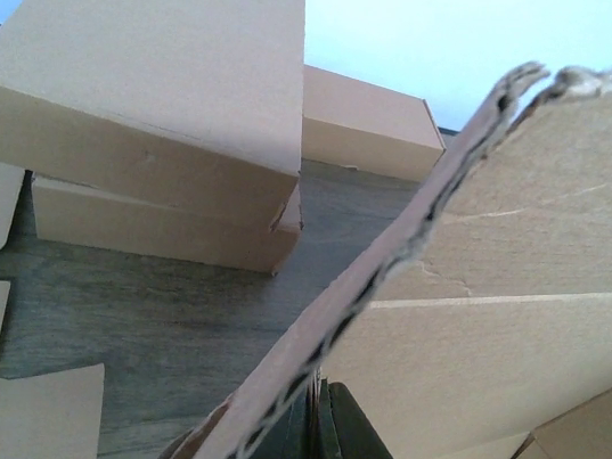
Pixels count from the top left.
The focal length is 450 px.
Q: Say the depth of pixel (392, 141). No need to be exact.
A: 19 inches.
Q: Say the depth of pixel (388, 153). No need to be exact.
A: 20 inches.
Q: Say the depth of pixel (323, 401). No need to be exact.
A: 3 inches.
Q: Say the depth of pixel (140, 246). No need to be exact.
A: 13 inches.
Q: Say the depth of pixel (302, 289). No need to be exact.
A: 15 inches.
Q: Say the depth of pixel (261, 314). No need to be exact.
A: 14 inches.
